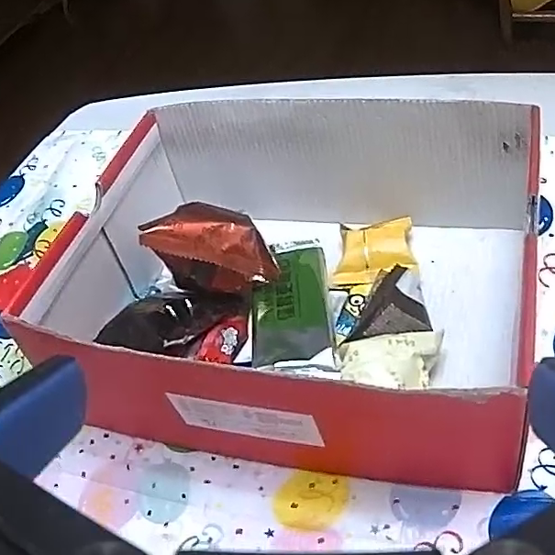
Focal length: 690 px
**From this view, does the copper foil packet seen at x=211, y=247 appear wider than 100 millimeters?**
No.

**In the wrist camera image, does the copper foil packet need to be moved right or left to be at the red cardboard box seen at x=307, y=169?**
Right.

